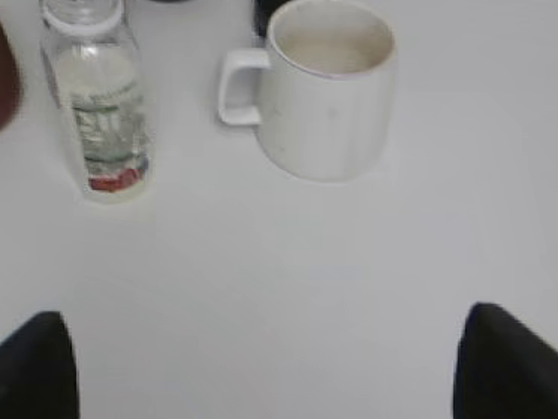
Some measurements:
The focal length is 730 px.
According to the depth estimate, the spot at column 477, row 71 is 22.4 inches from the camera.
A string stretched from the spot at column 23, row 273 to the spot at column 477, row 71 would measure 14.3 inches.
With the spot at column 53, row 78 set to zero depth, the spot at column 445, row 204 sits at 3.2 inches.
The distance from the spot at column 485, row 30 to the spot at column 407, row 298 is 10.8 inches.
